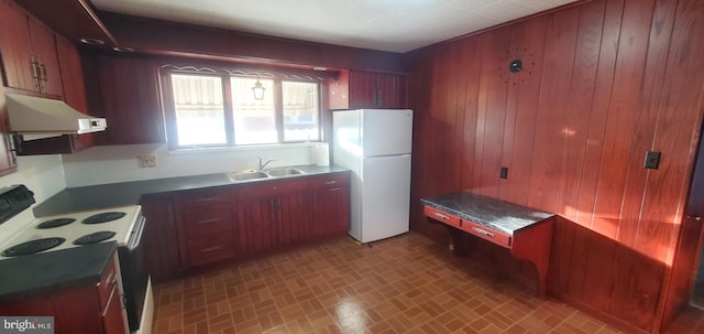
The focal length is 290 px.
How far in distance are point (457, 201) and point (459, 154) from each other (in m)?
0.59

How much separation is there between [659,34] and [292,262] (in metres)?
3.30

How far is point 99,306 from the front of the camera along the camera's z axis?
1.22 metres

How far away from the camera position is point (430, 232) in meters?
3.52

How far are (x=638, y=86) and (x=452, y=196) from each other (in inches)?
61.1

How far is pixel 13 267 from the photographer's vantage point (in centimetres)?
124

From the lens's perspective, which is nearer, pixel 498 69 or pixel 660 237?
pixel 660 237

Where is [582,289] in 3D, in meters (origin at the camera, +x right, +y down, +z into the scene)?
(1.78, 0.94, 2.22)

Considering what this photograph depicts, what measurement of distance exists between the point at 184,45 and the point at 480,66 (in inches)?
106

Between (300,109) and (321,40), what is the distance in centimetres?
95

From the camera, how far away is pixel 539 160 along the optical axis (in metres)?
2.40

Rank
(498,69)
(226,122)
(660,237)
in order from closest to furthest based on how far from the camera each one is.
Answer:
(660,237), (498,69), (226,122)

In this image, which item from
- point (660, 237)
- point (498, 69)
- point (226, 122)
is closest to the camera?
point (660, 237)

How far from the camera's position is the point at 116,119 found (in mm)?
2438

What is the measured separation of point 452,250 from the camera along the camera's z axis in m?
3.08

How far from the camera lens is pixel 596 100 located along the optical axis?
6.69ft

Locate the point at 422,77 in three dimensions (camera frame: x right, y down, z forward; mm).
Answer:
(840, -1054, 3396)

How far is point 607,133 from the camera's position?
2004mm

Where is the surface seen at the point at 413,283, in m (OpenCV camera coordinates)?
(0.55, 1.05, 2.59)

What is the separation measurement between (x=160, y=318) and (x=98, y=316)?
1.09 m

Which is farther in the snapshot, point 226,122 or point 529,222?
point 226,122

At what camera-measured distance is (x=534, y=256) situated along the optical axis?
2262 millimetres

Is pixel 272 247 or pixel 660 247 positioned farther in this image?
pixel 272 247
